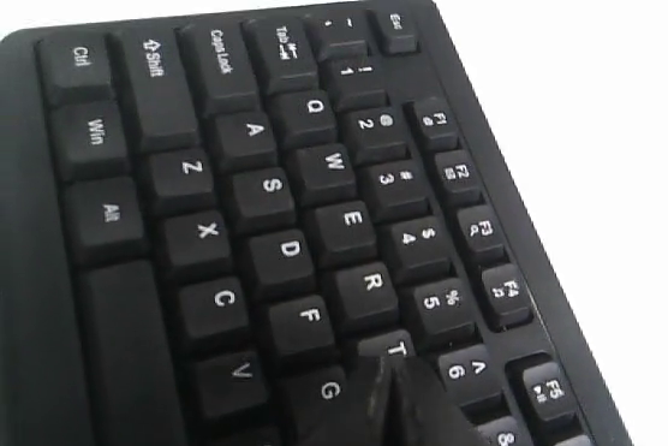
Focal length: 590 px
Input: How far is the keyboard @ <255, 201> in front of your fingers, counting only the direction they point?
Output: about 0.053 m
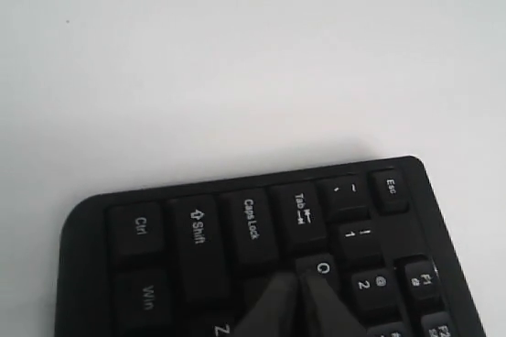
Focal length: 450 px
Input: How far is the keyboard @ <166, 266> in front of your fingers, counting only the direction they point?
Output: about 0.034 m
